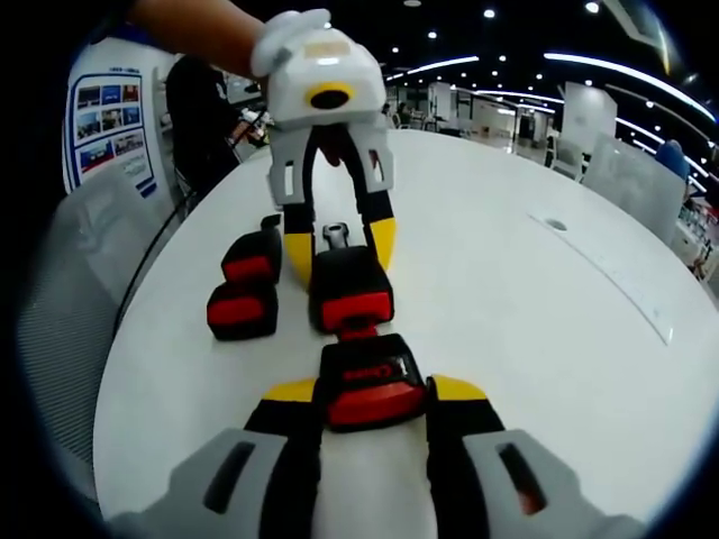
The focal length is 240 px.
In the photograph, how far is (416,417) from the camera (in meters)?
0.108

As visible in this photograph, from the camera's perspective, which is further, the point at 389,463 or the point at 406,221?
the point at 406,221

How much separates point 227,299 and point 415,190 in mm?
331

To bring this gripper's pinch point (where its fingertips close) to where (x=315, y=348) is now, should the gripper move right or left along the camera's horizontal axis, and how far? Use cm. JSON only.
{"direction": "left", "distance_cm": 3.8}

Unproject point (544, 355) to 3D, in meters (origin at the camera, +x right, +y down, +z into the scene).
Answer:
(0.124, 0.055, 0.128)

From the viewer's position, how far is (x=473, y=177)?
44.5 cm

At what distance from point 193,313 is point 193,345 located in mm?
39

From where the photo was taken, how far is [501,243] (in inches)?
9.47

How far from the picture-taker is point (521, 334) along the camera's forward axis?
0.145m

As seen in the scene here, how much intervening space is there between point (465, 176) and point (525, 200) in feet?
0.467

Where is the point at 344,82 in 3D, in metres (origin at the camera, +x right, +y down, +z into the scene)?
(-0.013, -0.107, 0.098)

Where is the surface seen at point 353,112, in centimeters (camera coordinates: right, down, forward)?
(-0.9, -10.4, 12.4)

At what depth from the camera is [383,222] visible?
176mm

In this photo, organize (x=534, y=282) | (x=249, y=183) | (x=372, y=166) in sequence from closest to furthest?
(x=372, y=166), (x=534, y=282), (x=249, y=183)

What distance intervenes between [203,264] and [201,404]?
0.178 metres

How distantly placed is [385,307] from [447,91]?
666.4cm

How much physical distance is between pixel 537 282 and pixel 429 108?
249.31 inches

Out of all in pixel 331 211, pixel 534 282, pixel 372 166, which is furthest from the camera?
pixel 331 211

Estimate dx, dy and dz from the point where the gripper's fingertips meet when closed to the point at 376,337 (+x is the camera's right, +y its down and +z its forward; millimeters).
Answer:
(1, -29, 4)

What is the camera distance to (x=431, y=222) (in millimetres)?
278

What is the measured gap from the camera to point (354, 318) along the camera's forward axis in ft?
0.476

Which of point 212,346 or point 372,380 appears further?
point 212,346

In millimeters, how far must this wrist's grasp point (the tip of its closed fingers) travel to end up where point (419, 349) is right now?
38

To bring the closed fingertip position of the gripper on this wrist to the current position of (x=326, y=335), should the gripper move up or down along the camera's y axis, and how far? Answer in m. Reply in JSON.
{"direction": "up", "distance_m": 0.023}

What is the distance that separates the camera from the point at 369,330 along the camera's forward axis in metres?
0.143

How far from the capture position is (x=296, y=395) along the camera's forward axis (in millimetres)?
86
